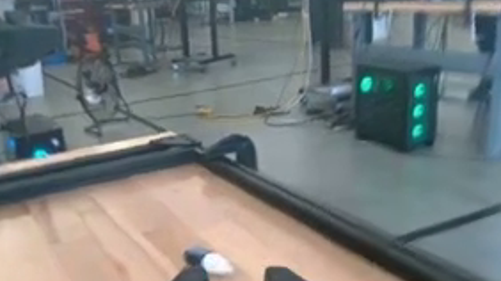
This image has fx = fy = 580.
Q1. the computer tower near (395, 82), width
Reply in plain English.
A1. 49 centimeters, roughly.

